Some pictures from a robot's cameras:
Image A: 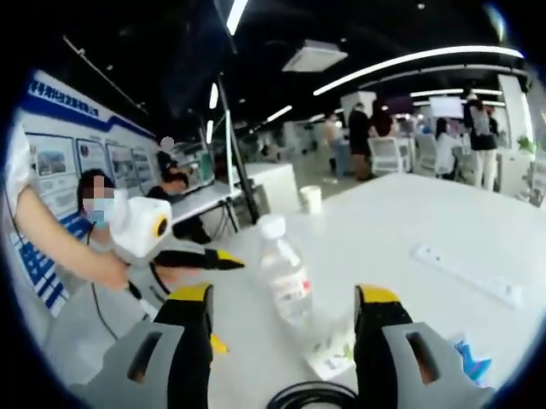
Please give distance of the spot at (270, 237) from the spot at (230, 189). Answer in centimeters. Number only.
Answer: 34.7
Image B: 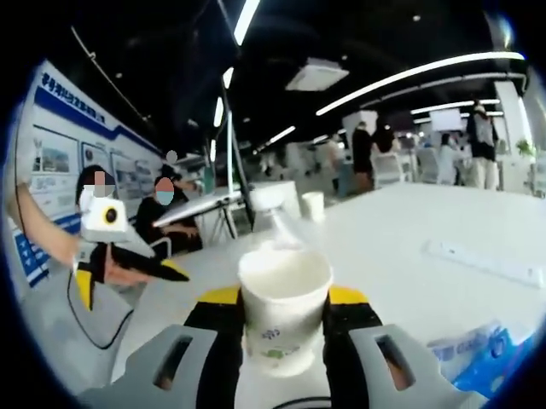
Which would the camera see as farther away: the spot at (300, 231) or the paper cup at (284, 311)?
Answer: spot at (300, 231)
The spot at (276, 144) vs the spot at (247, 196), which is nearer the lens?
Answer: spot at (247, 196)
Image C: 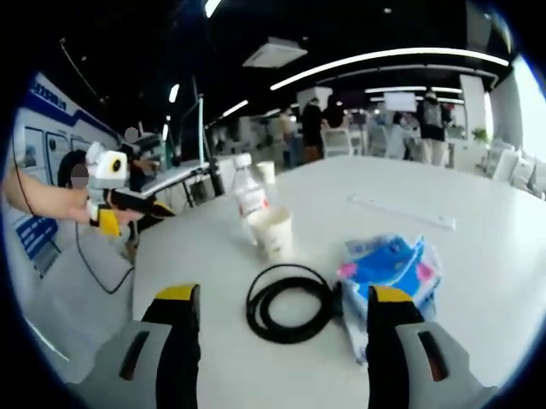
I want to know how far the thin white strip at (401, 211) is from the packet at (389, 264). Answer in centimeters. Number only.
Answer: 22.2
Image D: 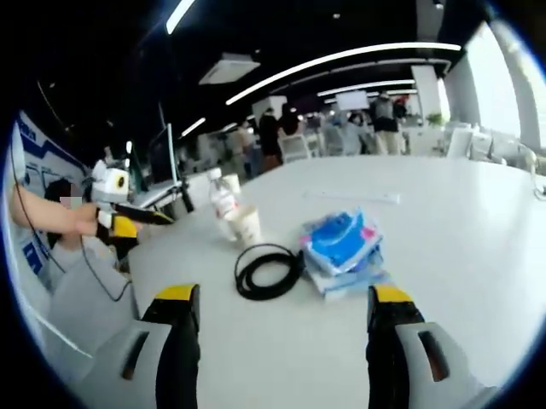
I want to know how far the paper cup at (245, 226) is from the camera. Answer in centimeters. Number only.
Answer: 35.2
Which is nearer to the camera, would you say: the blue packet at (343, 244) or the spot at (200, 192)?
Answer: blue packet at (343, 244)
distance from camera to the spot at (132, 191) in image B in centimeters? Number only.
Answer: 232.6
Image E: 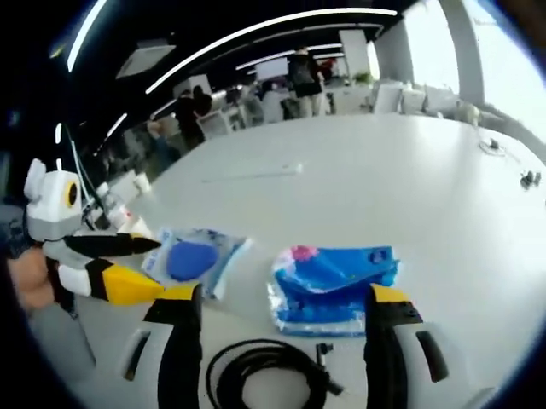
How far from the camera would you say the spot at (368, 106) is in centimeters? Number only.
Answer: 243.2
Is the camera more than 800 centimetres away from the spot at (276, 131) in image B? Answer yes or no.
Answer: No
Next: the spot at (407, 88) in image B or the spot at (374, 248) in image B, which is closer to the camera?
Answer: spot at (374, 248) in image B
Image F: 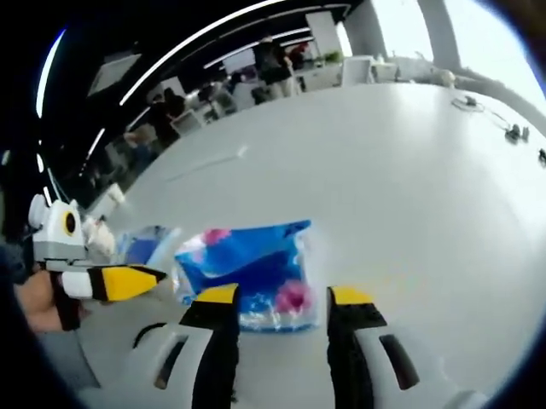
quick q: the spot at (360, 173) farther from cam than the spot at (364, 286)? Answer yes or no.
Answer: Yes
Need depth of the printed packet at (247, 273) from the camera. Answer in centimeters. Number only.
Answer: 14.0
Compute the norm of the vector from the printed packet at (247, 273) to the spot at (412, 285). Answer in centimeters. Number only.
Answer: 13.6
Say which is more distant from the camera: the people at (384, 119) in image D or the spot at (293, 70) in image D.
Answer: spot at (293, 70) in image D
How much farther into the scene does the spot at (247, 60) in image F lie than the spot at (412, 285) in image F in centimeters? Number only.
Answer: 219.2
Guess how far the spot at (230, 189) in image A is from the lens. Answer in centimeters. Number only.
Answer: 50.4
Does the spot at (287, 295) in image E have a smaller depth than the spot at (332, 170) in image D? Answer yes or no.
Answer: Yes
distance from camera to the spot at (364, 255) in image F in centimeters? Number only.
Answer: 14.1
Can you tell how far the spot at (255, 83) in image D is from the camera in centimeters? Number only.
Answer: 362.1
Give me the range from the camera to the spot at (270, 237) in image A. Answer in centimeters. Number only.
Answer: 19.7
